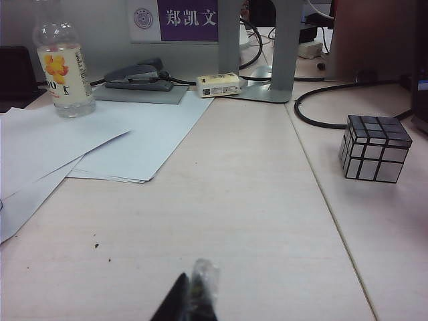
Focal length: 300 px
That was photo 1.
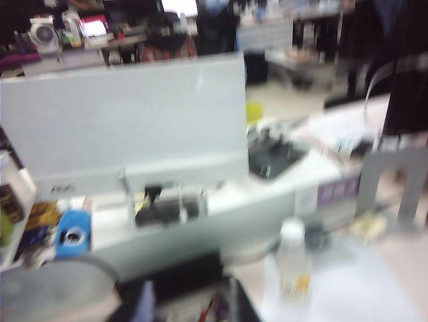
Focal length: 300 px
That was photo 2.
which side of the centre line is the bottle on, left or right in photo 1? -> left
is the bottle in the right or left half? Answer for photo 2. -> right
